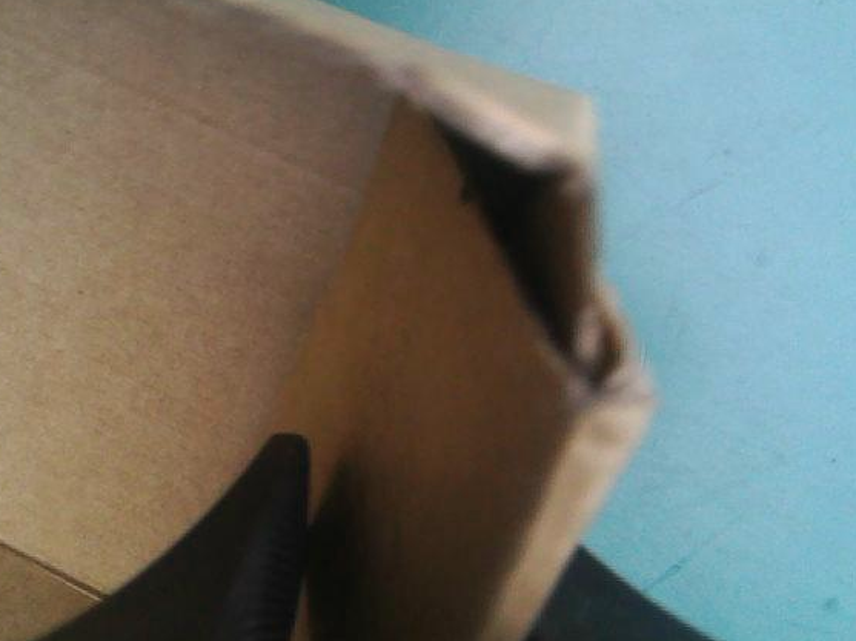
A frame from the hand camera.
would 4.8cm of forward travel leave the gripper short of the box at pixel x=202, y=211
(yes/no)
yes
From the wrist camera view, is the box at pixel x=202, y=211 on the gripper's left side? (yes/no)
yes
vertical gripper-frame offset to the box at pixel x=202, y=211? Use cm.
2.5cm up
